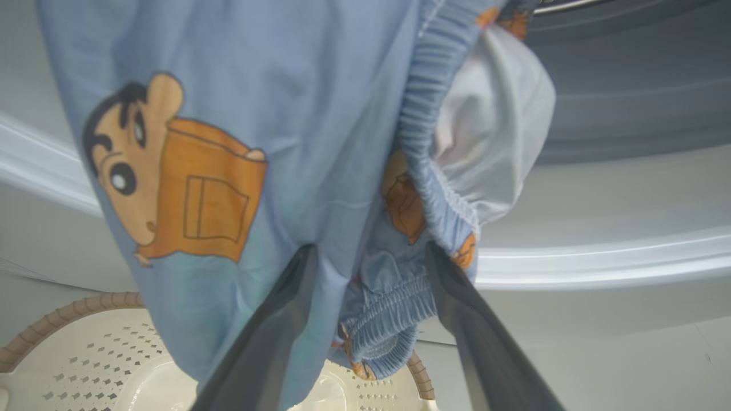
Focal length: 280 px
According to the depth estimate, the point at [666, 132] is 4 inches from the camera.
